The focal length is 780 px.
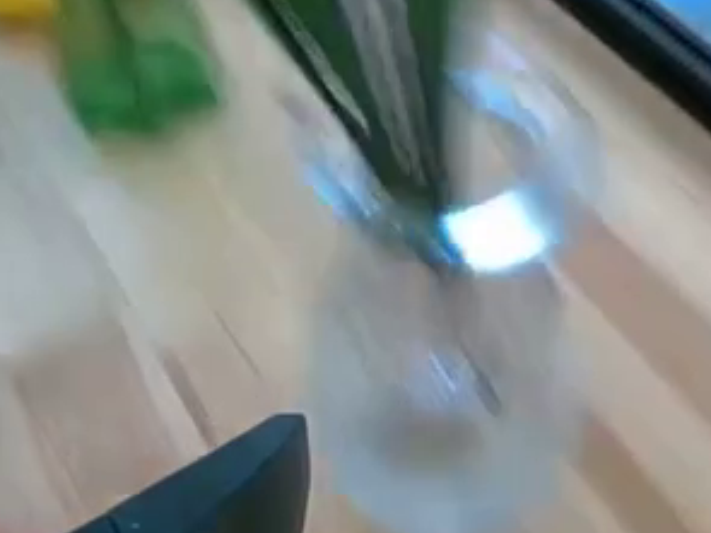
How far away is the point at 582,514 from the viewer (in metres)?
0.224

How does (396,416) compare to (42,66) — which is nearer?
(396,416)

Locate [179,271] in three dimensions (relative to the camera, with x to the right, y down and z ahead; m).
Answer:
(-0.060, 0.002, 0.287)

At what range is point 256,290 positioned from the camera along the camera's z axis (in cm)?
28.0

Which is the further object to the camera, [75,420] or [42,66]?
[42,66]

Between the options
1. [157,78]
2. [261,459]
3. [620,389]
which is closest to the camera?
[261,459]

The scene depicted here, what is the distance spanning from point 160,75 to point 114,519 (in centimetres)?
27.2

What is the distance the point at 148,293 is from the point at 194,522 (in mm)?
216

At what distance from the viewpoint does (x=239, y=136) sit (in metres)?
0.326

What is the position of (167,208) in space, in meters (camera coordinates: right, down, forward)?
(-0.068, -0.021, 0.305)

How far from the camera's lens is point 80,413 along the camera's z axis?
257mm

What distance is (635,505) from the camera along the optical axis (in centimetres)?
22.4

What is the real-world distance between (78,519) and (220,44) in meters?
0.211

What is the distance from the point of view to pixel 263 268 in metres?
0.286

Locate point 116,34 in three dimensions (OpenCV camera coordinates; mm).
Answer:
(-87, -86, 313)

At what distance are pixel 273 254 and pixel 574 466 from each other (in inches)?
5.09

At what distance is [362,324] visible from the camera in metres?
0.269

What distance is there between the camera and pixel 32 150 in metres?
0.327

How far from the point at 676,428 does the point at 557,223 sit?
89mm

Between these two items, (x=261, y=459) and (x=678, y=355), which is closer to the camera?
(x=261, y=459)

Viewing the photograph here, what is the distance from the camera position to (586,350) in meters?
0.256

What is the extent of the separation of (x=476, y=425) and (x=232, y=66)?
194mm

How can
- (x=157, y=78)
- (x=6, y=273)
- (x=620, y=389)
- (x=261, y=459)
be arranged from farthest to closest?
(x=157, y=78)
(x=6, y=273)
(x=620, y=389)
(x=261, y=459)
